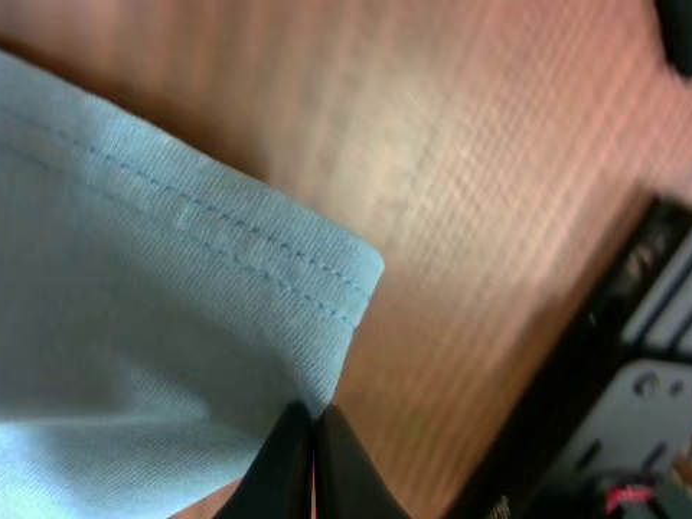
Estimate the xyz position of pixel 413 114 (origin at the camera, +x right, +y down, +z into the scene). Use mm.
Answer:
(18, -40, 129)

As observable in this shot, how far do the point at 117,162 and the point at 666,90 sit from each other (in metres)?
0.165

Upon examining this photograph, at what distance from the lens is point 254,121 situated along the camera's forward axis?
11.6 centimetres

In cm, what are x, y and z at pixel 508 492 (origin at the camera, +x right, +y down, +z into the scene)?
(6.9, 10.0, 20.6)

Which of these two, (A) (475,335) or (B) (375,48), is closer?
(B) (375,48)

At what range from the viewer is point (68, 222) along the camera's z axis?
10.3 centimetres

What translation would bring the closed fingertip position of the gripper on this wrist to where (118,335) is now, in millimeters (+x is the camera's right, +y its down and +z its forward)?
(-49, -16, 17)

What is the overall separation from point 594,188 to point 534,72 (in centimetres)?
5.0

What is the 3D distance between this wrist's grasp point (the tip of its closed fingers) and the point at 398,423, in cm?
10.1

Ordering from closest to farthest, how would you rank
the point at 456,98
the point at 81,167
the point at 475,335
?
the point at 81,167 → the point at 456,98 → the point at 475,335

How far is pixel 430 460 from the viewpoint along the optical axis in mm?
204

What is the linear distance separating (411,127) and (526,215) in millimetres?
55

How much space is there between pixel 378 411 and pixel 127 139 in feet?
0.431

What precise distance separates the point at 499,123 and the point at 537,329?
87 millimetres

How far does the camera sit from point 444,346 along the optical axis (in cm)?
17.5

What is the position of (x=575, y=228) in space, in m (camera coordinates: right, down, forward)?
(0.080, -0.011, 0.169)

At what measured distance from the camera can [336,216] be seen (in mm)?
136

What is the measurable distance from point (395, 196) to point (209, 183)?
0.188ft

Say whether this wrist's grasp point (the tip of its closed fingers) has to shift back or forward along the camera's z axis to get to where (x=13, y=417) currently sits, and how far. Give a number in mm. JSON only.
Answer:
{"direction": "forward", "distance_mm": 18}

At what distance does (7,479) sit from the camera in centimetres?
11.6

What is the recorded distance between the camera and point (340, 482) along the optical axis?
0.203 feet

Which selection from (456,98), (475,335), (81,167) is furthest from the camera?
(475,335)

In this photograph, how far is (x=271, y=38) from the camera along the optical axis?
108 millimetres

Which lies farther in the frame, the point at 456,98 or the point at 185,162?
the point at 456,98

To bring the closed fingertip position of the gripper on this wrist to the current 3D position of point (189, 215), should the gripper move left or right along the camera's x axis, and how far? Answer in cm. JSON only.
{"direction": "left", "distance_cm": 2.9}

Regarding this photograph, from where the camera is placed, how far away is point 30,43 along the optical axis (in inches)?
3.64

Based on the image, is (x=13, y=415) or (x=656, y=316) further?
(x=656, y=316)
